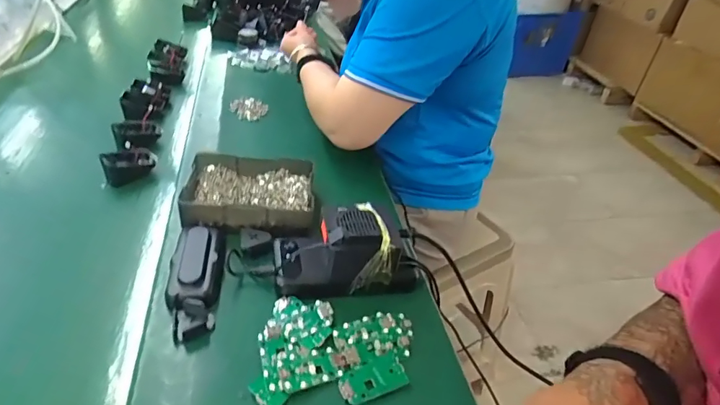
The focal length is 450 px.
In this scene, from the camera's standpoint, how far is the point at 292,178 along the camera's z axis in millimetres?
606

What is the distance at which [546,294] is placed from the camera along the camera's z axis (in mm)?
1428

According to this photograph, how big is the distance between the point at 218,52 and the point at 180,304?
0.746 meters

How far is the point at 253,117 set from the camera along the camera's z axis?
2.589 ft

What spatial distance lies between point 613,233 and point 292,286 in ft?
6.071

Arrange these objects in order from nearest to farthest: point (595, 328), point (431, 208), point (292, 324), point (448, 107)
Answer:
point (292, 324) < point (448, 107) < point (431, 208) < point (595, 328)

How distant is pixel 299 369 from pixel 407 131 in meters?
0.409

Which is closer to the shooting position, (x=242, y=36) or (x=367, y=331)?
(x=367, y=331)

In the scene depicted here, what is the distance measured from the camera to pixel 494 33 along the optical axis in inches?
24.34

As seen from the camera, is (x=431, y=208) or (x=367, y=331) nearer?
(x=367, y=331)

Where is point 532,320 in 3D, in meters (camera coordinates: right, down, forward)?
(0.502, 0.344, 1.379)

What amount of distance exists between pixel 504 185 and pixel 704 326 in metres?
1.724

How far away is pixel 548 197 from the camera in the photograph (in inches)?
78.68

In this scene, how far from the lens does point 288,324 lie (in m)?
0.444

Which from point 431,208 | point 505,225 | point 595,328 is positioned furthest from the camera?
point 505,225

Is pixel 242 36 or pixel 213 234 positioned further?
pixel 242 36

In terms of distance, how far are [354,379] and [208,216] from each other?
0.809 feet

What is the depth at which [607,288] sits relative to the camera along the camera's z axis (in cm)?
151.0

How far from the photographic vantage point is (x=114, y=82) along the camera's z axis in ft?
3.808

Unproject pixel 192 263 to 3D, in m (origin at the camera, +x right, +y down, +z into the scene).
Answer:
(-0.175, 0.064, 0.464)

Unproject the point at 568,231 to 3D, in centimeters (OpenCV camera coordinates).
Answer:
(85.9, 11.6, 194.2)

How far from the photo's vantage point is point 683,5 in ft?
7.445

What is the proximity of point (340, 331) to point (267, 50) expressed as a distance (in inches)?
29.73
